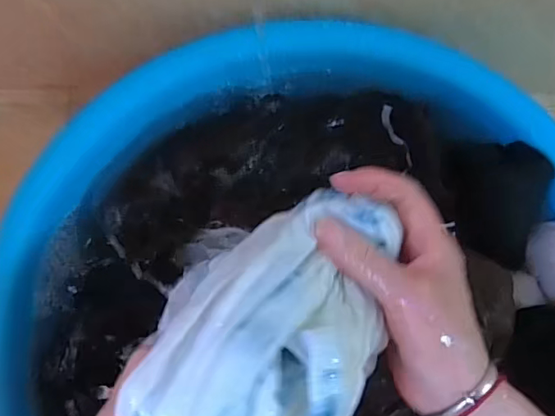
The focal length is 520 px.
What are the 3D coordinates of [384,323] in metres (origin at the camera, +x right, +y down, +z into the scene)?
(0.057, 0.062, 0.273)

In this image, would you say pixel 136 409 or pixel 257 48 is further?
pixel 257 48

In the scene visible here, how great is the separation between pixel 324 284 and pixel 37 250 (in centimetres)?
25.6

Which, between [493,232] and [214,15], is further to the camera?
[214,15]

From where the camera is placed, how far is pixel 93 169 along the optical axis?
1.415 ft

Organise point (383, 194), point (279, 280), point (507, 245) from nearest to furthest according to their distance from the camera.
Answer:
point (279, 280)
point (383, 194)
point (507, 245)

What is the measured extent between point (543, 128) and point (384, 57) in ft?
0.453

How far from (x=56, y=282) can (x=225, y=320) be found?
0.795ft

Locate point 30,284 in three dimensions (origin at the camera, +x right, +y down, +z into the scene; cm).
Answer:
(-18.9, 6.0, 40.9)

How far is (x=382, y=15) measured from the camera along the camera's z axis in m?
0.448

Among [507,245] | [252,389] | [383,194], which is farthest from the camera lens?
[507,245]

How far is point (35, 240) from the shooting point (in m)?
0.410

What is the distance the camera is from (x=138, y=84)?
0.432 meters

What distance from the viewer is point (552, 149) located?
0.409 meters

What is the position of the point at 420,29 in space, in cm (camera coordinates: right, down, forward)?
(12.3, -15.0, 45.6)

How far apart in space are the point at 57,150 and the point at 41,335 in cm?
14.3

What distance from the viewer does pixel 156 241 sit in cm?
41.2

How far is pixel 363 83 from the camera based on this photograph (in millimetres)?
447

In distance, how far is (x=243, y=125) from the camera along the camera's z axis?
1.427 ft

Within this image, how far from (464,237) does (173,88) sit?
0.262 metres

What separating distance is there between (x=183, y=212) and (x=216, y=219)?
2.7 cm

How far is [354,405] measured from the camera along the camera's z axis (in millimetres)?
239

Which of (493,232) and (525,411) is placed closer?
(525,411)
